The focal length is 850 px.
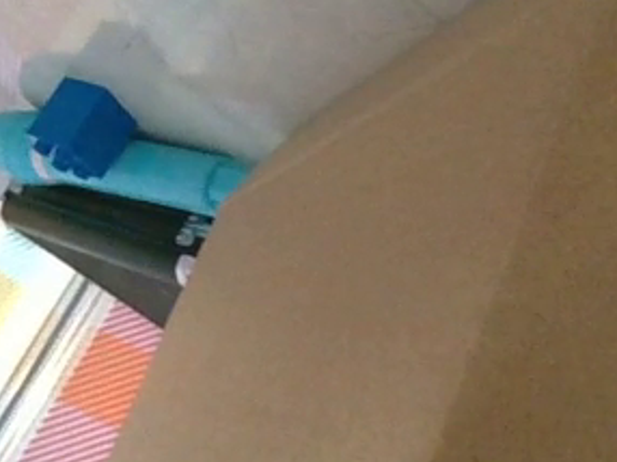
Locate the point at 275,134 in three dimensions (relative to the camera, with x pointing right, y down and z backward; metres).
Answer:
(-0.014, -0.044, -0.402)

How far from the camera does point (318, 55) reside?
313mm

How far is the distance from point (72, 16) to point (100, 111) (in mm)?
73

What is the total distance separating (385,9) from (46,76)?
0.286 meters

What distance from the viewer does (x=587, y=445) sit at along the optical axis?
99mm

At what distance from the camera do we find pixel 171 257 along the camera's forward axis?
0.475 meters

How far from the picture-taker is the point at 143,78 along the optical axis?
424mm

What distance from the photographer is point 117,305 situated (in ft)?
3.185

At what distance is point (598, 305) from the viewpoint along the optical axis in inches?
4.14

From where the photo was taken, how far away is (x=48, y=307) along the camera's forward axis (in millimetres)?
936

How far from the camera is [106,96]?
46.4cm

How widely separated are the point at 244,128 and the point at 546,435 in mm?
330

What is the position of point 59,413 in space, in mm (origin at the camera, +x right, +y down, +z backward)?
(-267, 198, -932)

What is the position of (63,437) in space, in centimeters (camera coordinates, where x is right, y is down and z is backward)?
(-26.0, 22.2, -92.2)

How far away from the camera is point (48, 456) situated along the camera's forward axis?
3.004ft
